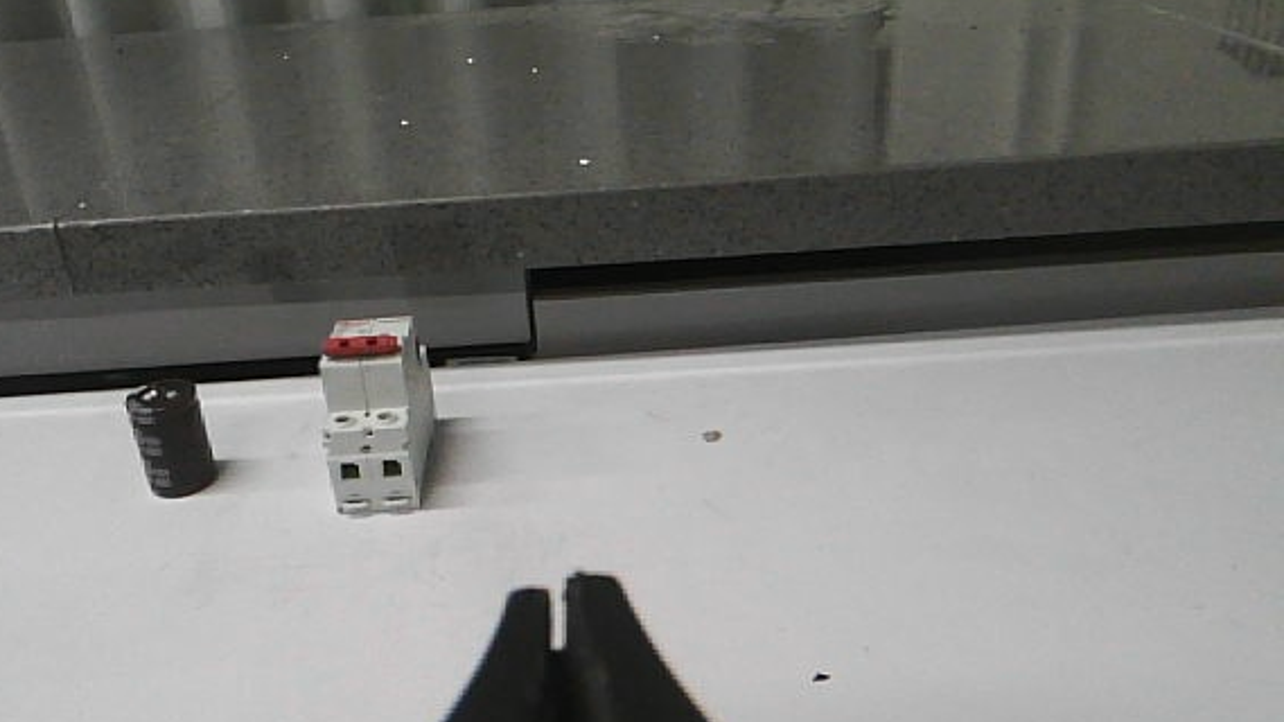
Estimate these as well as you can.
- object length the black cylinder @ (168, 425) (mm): 51
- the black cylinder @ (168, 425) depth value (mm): 486
